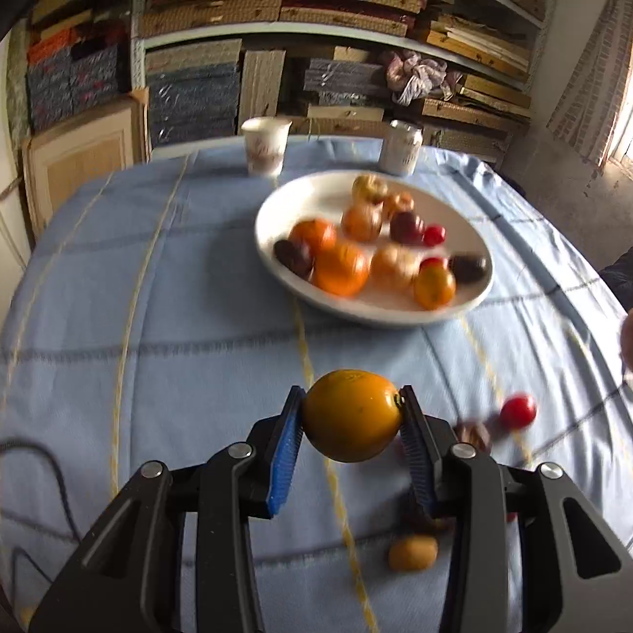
Prompt: will need to grip the orange-yellow fruit seen at (350, 414), how wide is it
Response: Approximately 3.6 cm

Prompt: Which is closest to the camera between the smaller red tomato seen at (518, 412) and the paper cup seen at (264, 133)?
Response: The smaller red tomato

Prompt: Jaw opening for the dark wrinkled fruit seen at (294, 255)?
Response: Approximately 2.6 cm

Prompt: please estimate depth for the dark wrinkled fruit seen at (294, 255)
Response: Approximately 23.8 cm

